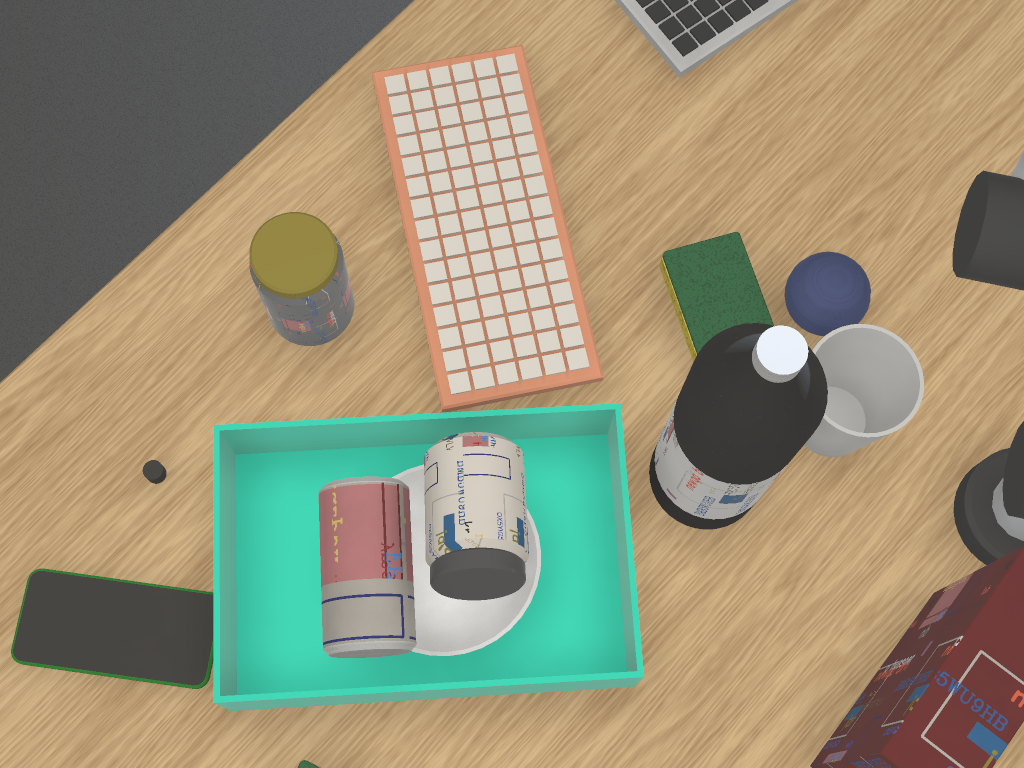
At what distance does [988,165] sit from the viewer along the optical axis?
122.3 centimetres

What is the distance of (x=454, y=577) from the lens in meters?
1.015

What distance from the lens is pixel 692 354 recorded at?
116.2 cm

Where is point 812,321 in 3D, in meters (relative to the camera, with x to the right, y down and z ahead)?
(0.233, -0.049, 1.133)

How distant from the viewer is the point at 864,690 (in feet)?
3.583

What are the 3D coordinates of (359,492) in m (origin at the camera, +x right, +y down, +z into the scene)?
(-0.108, 0.077, 1.034)

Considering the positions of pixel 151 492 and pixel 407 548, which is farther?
pixel 151 492

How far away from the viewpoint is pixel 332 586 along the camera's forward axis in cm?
102.4

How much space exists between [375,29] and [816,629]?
1.494m

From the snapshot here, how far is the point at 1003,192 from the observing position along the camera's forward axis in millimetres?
946

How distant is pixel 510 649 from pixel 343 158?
1.405 feet

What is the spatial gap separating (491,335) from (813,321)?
0.251 meters

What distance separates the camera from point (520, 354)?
1150 mm

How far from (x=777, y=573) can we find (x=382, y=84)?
0.514 meters

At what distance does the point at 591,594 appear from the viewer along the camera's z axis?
1110 mm

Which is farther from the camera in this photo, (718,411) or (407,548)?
(407,548)

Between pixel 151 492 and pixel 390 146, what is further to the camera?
pixel 390 146
